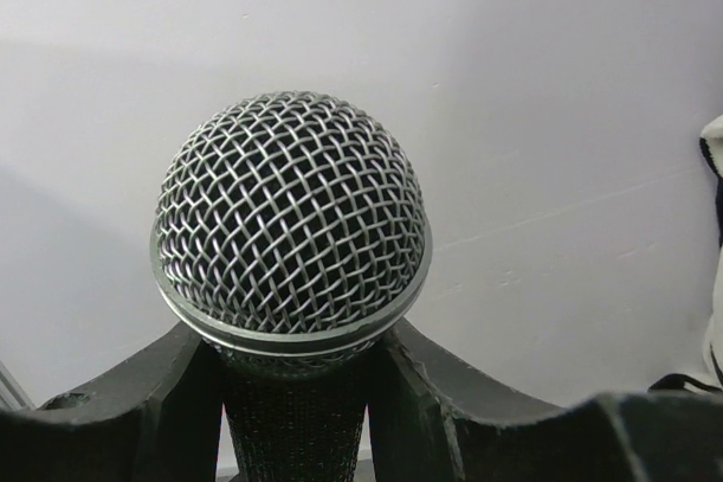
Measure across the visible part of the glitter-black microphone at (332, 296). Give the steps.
Actual size ~ 4.1 cm
Endpoints: (212, 344), (429, 259)
Size in pixels = sqrt((429 - 212)**2 + (344 - 259)**2) = 233 px
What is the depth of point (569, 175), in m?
0.471
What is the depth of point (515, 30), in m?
0.435
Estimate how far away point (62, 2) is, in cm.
55.1
